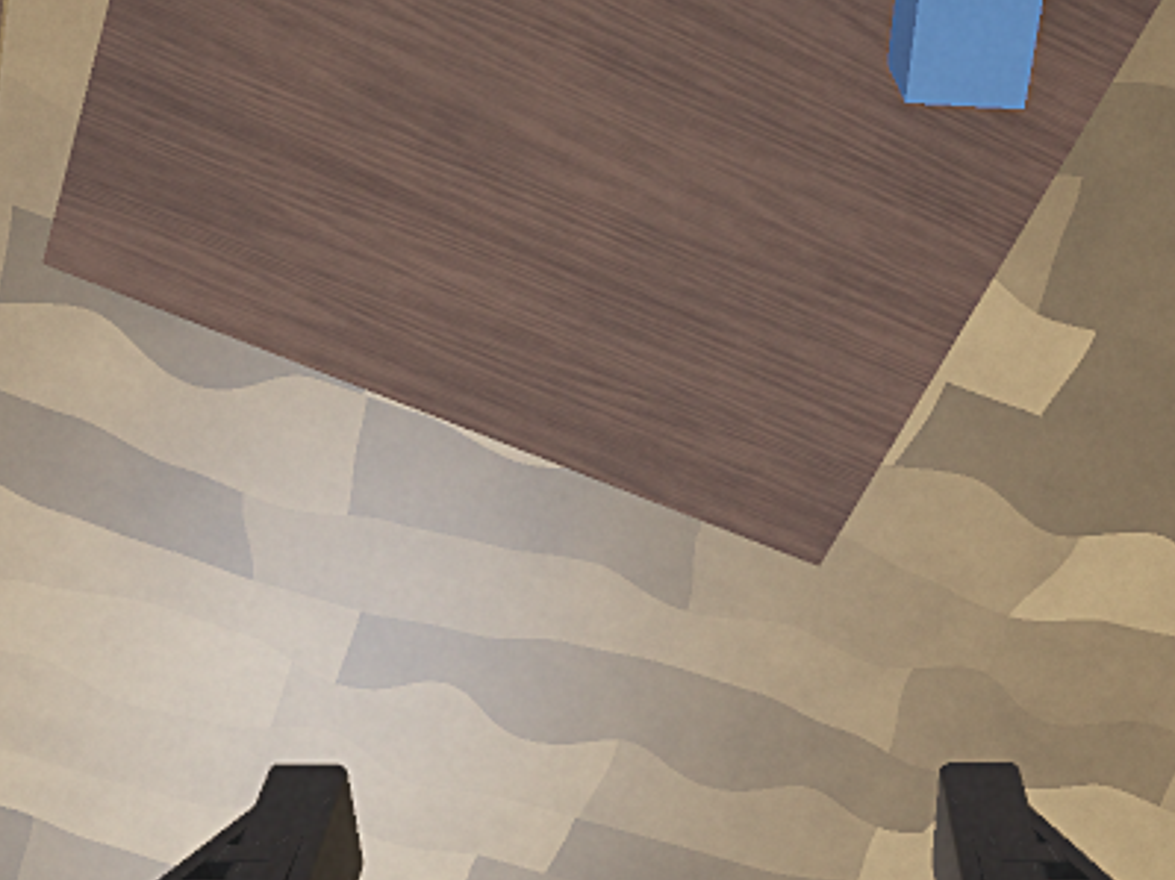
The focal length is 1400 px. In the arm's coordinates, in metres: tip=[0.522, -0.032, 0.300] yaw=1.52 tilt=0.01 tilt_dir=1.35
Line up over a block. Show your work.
Block: pixel (967, 13)
Where the gripper would land: (678, 133)
Error right in the picture ≈ 0.073 m
Error up in the picture ≈ 0.041 m
Picture right, in the arm's axes = (cos(yaw), sin(yaw)) = (cos(1.52), sin(1.52)) = (0.051, 0.999)
Picture up, in the arm's axes = (-sin(yaw), cos(yaw)) = (-0.999, 0.051)
Move = error right × picture right + error up × picture up = 0.073 × (0.051, 0.999) + 0.041 × (-0.999, 0.051) = (-0.037, 0.075) m
Target = tip + move = (0.522, -0.032) + (-0.037, 0.075) = (0.485, 0.043) m
Distance to move = √((-0.037)² + 0.075²) = 0.084 m
Lined up before moving (within 0.02 m)? 0.084 ≥ 0.02, so no
